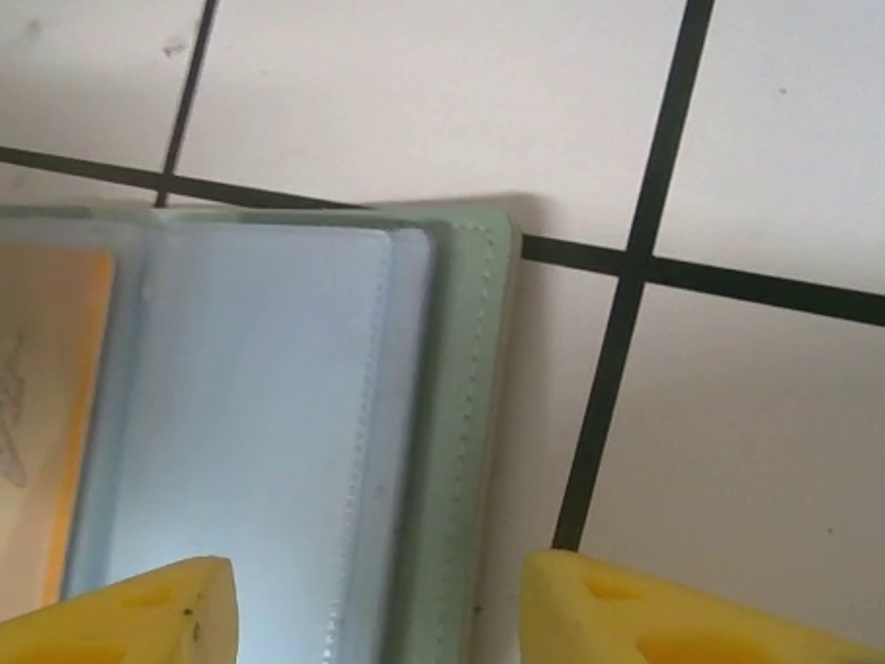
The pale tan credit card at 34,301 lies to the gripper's left.
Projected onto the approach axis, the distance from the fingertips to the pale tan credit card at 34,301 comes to 8.3 centimeters.
